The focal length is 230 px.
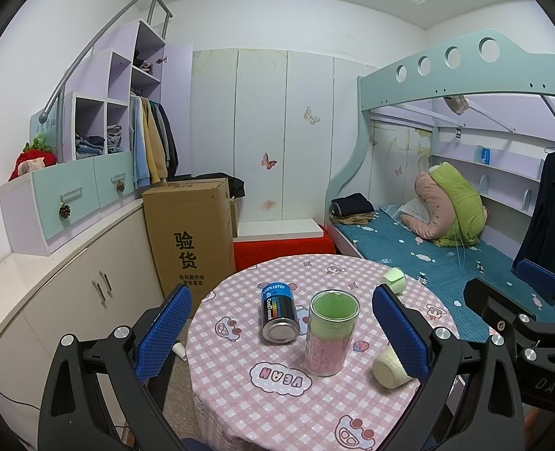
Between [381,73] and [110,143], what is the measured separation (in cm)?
178.9

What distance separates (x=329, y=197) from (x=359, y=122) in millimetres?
721

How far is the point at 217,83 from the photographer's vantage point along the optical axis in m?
1.485

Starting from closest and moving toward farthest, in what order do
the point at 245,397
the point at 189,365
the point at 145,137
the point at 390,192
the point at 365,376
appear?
the point at 245,397
the point at 365,376
the point at 189,365
the point at 145,137
the point at 390,192

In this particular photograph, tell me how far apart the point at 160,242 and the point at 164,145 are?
684mm

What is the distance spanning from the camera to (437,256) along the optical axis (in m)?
1.173

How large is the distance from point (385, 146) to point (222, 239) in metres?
1.641

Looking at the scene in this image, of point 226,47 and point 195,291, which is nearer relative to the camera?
point 195,291

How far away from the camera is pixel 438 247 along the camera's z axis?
129.2cm

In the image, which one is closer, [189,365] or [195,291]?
[189,365]

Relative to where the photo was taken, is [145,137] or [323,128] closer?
[145,137]

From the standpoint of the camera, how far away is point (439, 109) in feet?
5.226

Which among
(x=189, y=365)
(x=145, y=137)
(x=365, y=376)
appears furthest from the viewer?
(x=145, y=137)

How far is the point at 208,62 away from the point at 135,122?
84.8 centimetres

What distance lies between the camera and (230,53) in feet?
4.605

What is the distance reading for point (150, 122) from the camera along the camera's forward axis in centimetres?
112.5

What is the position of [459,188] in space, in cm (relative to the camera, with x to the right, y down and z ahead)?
(134.1, -26.8, 125.0)

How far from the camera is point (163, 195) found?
1.037 m

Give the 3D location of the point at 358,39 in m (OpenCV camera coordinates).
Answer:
(0.744, -1.717, 1.443)

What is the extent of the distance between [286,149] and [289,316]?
1.592 meters

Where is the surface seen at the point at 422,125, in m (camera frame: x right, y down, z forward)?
(1.437, -0.988, 1.735)

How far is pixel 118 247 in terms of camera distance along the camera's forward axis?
82.4 centimetres

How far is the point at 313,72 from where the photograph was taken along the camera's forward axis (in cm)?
153.8
